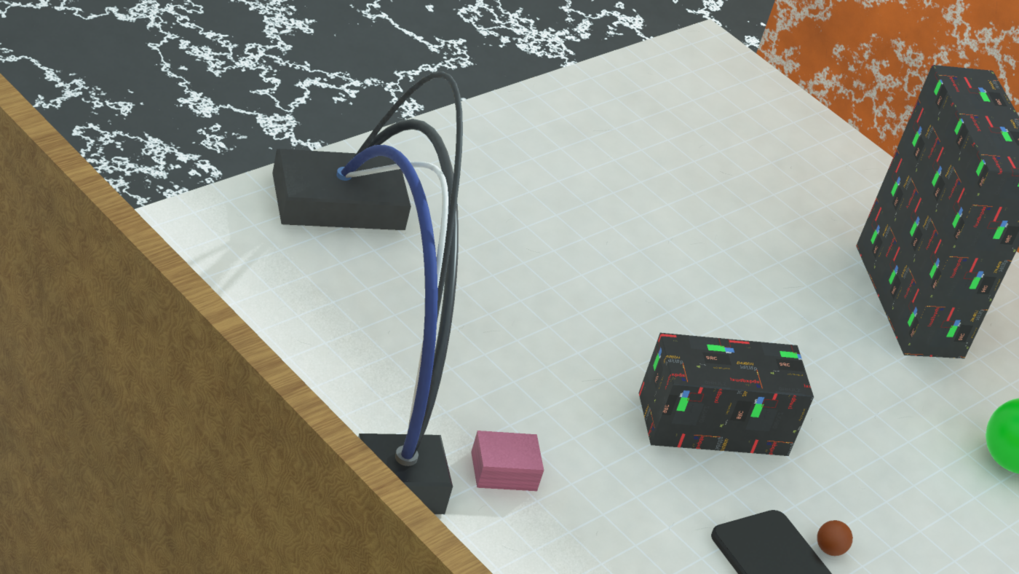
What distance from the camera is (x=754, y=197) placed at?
6.817 feet

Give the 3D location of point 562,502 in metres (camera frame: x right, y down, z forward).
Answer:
(0.043, 0.173, 1.693)

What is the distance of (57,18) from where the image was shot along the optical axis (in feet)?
10.300

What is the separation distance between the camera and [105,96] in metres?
3.020

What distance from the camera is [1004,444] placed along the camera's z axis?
5.938ft

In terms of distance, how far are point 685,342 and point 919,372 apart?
0.278 m

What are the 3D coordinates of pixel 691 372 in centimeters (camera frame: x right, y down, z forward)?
(15.0, 7.1, 173.8)

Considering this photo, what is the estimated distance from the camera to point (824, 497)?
1766 mm

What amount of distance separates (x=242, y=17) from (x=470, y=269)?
1464 millimetres

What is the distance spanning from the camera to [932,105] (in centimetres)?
191.0

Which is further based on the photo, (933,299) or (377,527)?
(933,299)

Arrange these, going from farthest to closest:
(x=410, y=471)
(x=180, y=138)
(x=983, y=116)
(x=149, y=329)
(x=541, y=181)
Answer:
(x=180, y=138) > (x=541, y=181) > (x=983, y=116) > (x=410, y=471) > (x=149, y=329)

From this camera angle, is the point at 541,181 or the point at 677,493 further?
the point at 541,181

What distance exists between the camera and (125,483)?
1.452 metres

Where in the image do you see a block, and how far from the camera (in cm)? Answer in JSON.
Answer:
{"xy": [506, 460], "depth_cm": 167.9}

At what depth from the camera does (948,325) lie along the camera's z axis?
1920mm

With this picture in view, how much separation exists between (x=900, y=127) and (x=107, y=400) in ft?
3.858

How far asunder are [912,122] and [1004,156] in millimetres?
142
